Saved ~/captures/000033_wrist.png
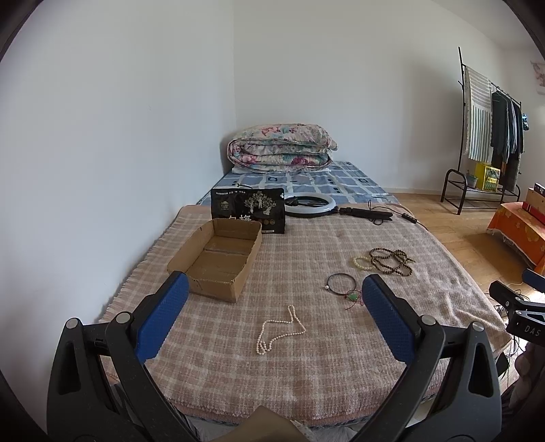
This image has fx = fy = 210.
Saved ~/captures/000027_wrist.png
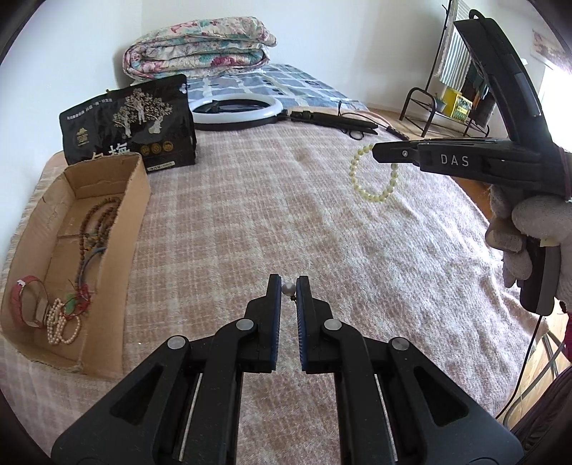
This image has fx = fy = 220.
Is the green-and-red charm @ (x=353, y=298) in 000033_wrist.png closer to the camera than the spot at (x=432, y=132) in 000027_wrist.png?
Yes.

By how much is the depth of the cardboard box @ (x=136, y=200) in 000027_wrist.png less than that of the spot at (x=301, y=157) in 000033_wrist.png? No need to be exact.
119 centimeters.

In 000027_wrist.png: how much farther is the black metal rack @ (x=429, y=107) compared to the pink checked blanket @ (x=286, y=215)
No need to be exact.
112 centimeters.

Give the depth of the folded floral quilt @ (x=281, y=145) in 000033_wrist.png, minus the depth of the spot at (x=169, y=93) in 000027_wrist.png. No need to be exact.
113 centimeters.

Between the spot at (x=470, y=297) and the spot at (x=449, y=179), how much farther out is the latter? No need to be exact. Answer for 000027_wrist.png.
19 centimeters.

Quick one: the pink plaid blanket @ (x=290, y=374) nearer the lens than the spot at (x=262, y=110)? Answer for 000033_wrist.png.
Yes.

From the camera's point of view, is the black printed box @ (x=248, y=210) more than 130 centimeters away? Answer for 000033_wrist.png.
No.

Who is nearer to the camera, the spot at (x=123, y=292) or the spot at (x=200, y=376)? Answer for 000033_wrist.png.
The spot at (x=200, y=376).

